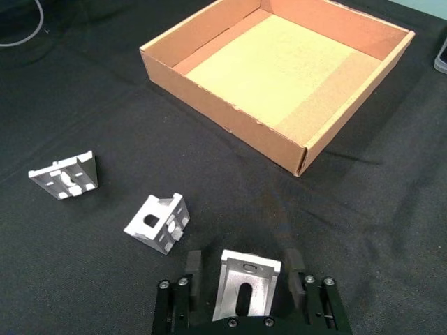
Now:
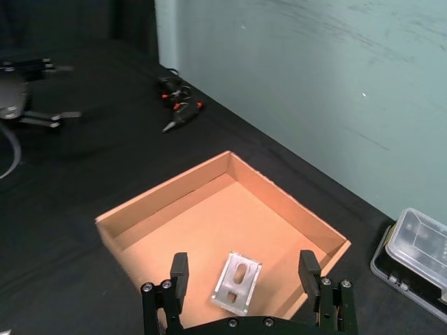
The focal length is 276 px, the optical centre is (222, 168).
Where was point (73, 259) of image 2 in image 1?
[128, 97]
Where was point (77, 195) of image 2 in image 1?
[113, 49]
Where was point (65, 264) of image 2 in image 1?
[121, 102]
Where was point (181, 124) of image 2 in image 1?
out of view
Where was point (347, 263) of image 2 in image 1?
[406, 67]
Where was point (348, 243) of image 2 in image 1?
[411, 34]
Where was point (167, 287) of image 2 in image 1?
on the gripper
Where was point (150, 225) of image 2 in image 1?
[193, 61]
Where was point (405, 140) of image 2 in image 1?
out of view
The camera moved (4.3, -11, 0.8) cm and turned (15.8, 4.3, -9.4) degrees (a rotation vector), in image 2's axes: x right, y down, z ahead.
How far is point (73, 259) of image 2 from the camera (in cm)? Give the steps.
Match in image 1: (128, 97)
Lens distortion: small
With the camera's turn undone = (128, 97) rotated by (-15.8, -4.3, 9.4) degrees = (115, 158)
Disparity in y = 158 - 259 = -101 px
Pixels from centre = 158 - 168 = -10 px
Depth = (focal length * move down - pixels from centre * move ahead) / disparity = (276 * (-11) - (-10) * 0.8) / (-101) = (-3036 - (-8)) / (-101) = -3028 / (-101) = 30.0 cm
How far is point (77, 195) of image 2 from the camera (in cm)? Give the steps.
Match in image 1: (113, 49)
Lens distortion: small
With the camera's turn undone = (113, 49) rotated by (-15.8, -4.3, 9.4) degrees = (113, 113)
Disparity in y = 113 - 195 = -82 px
Pixels from centre = 113 - 168 = -55 px
Depth = (focal length * move down - pixels from centre * move ahead) / disparity = (276 * (-11) - (-55) * 0.8) / (-82) = (-3036 - (-44)) / (-82) = -2992 / (-82) = 36.5 cm
